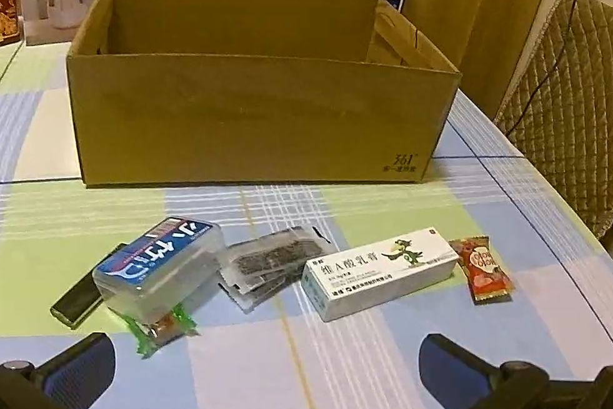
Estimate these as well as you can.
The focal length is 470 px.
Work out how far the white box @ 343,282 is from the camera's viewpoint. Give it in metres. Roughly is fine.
0.32 metres.
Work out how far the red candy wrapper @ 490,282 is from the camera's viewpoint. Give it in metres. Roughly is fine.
0.35 metres.
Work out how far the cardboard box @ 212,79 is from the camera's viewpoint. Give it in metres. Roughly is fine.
0.34 metres.
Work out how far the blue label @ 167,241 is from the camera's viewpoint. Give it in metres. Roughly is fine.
0.31 metres.
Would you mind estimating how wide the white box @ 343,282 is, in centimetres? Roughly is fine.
4 centimetres.
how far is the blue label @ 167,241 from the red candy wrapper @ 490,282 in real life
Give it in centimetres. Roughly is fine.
26 centimetres.
